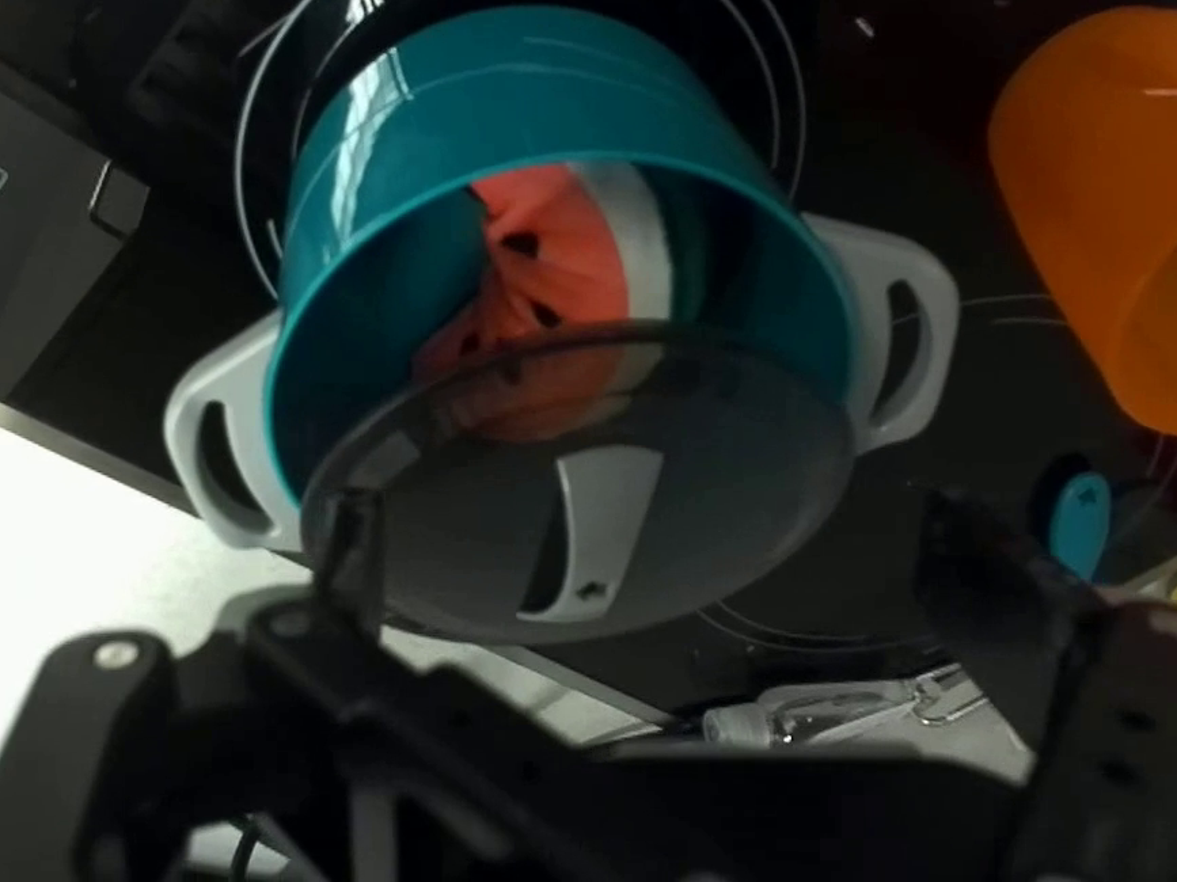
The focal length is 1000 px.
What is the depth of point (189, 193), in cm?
24.7
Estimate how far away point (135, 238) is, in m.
0.26
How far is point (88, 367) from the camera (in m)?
0.28
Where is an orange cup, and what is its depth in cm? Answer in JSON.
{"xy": [1153, 130], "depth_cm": 19.7}
